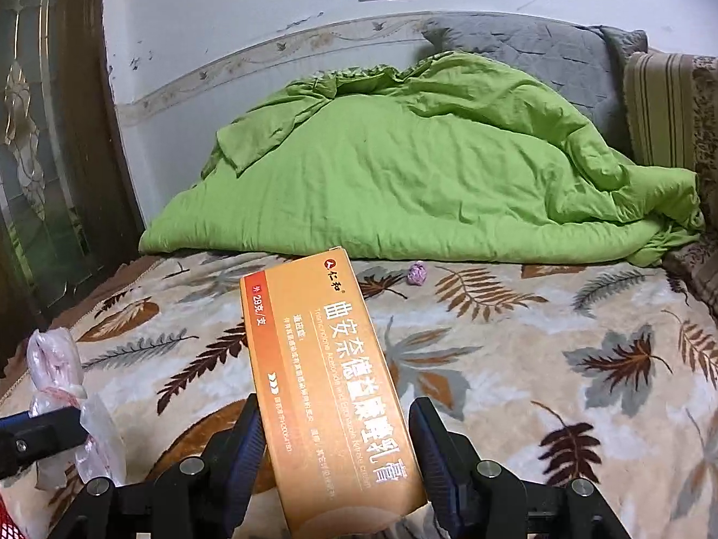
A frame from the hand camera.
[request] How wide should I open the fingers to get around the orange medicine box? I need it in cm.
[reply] 4.5 centimeters
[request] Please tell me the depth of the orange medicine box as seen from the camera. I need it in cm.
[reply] 10.3 centimeters
